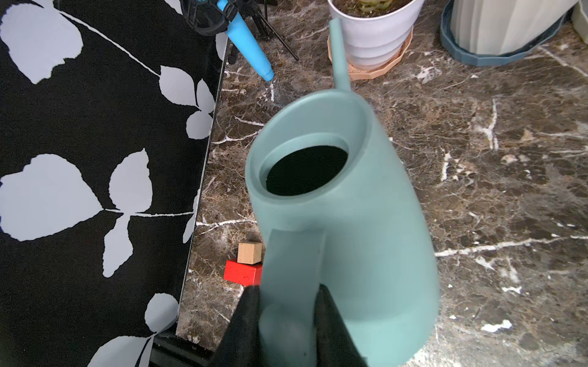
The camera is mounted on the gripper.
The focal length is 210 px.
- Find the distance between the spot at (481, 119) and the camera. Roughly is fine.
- ~29 cm
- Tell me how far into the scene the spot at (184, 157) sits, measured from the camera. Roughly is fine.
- ~44 cm
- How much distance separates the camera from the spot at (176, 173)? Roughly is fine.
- ~43 cm
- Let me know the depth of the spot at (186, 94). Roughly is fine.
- ~44 cm
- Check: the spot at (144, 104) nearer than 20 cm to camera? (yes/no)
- no
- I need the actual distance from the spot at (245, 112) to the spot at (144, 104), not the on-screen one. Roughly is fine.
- ~18 cm
